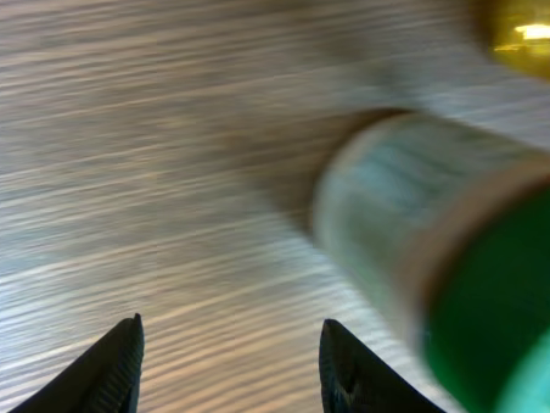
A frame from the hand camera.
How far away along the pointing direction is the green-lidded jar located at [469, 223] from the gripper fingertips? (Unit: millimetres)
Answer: Approx. 7 mm.
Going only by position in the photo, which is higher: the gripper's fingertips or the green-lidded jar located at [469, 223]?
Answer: The green-lidded jar located at [469, 223] is higher in the photo.
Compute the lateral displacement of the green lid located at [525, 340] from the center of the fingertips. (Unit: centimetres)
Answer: For the green lid located at [525, 340]: 5.7 cm to the right.
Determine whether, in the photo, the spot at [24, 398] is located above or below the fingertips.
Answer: In the photo, the spot at [24, 398] is below the fingertips.
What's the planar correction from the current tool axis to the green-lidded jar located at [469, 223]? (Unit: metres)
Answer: In the gripper's frame, pointing the fingers straight at the green-lidded jar located at [469, 223] calls for a shift of 0.054 m to the right and 0.028 m up.
